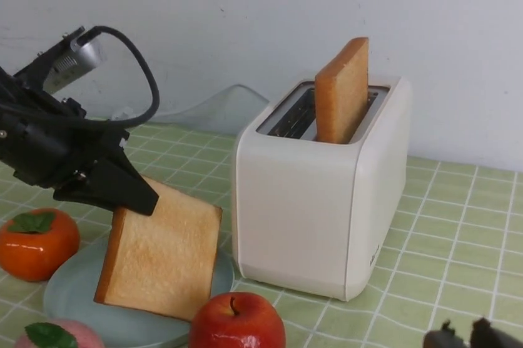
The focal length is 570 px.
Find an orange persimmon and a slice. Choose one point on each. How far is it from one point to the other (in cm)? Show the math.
Orange persimmon: pixel (37, 239), depth ≈ 57.5 cm
Slice: pixel (157, 273), depth ≈ 49.7 cm
Gap across the image ≈ 13.5 cm
Depth gap = 57.5 − 49.7 = 7.8 cm
Total distance = √(gap across the image² + depth gap²) = √(13.5² + 7.8²) = 15.6 cm
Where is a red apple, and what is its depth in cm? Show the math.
Position in the image: (238, 339)
Opposite edges: (188, 342), (285, 342)
Span in pixels = 285 − 188 = 97 px
Physical span ≈ 7.6 cm
Depth = focal length × physical span ÷ span in pixels = 570 × 7.6 ÷ 97 = 44.7 cm
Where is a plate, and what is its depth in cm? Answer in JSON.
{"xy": [141, 333], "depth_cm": 51.9}
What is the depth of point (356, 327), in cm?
52.0
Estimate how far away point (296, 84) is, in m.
0.56
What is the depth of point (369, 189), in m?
0.46
